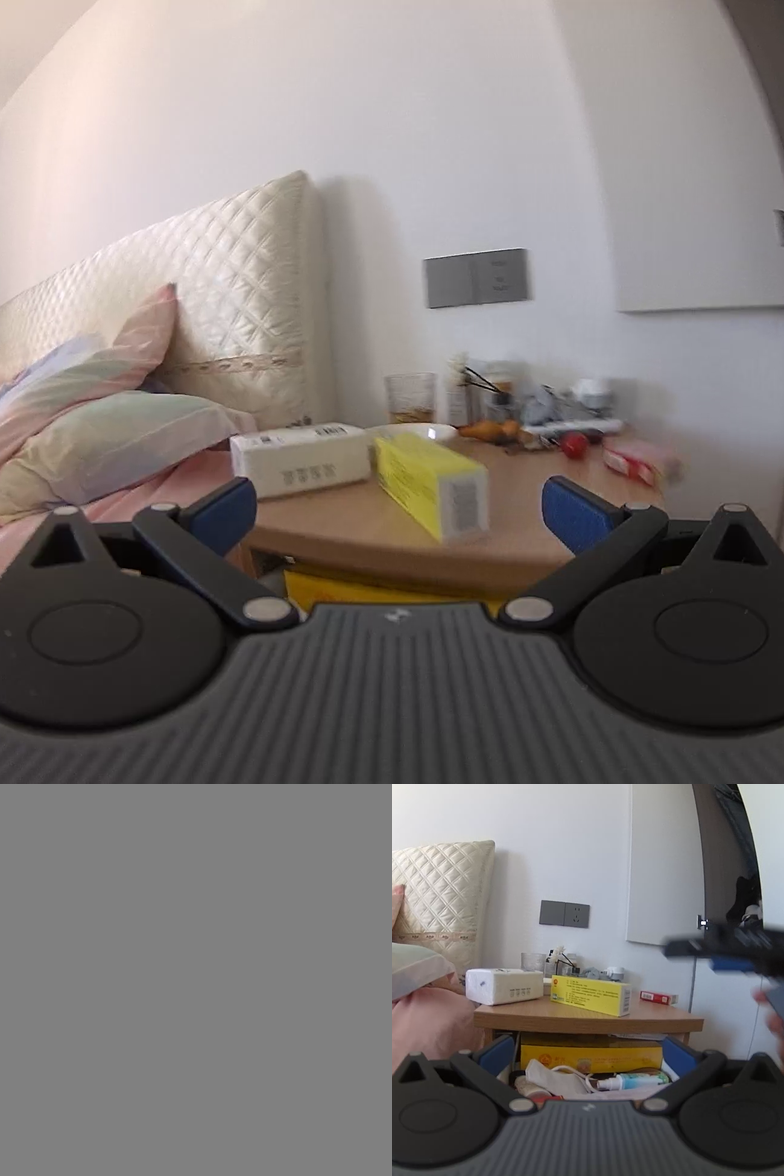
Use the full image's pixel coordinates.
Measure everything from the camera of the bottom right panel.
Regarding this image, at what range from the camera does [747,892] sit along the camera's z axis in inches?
31.03

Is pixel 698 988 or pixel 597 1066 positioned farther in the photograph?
pixel 698 988

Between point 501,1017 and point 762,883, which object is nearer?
point 501,1017

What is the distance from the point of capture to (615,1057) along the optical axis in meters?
0.391

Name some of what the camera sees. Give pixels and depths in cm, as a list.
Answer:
- wooden nightstand (589, 1020): 34.4 cm
- long yellow box (591, 995): 39.7 cm
- spray bottle (632, 1082): 35.6 cm
- red pack (659, 997): 52.8 cm
- white tissue pack (505, 986): 37.1 cm

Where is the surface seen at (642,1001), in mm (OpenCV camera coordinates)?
(132, 51, 548)

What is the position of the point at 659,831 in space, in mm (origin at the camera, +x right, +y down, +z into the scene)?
(296, -624, 775)

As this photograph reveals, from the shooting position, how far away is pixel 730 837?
2.756ft

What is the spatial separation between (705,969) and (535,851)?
78.7cm

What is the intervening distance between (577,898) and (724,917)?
2.166 ft

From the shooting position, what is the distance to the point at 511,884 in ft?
2.357

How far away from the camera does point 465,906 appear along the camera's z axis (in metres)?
0.578

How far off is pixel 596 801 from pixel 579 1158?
3.433 ft

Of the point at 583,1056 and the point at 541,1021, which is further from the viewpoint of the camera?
the point at 583,1056

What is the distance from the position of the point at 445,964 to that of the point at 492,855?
43.5 cm

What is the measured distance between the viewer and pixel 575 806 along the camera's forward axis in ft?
2.373

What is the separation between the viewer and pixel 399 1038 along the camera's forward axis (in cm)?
23.2

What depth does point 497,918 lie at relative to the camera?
0.720 m
